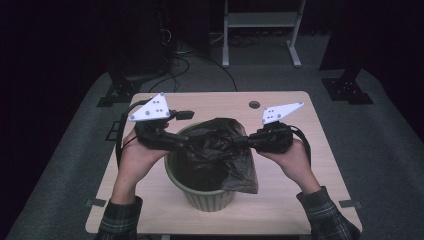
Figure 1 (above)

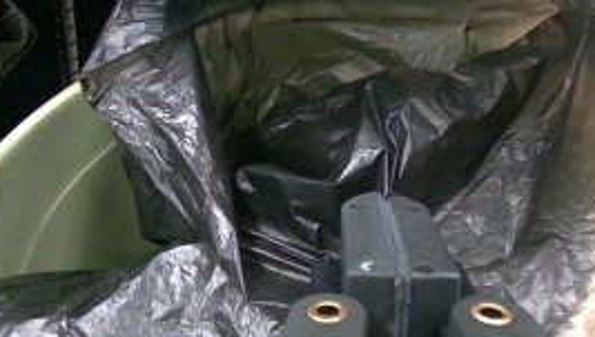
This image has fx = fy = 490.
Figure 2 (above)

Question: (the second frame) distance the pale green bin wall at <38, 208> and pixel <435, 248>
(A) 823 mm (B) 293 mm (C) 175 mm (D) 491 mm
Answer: (C)

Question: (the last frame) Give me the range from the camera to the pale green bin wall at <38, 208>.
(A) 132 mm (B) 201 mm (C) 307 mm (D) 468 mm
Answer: (B)

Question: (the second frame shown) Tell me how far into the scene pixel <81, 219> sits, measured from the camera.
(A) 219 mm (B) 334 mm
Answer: (A)

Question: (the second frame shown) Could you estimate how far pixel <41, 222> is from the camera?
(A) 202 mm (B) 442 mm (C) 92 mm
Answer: (A)

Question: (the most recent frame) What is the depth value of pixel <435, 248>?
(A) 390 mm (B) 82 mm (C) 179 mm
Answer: (B)

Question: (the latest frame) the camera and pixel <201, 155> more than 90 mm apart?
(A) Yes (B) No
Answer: (A)

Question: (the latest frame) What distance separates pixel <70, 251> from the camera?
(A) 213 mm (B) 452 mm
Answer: (A)

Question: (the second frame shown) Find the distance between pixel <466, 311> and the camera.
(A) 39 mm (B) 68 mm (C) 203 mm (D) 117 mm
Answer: (B)

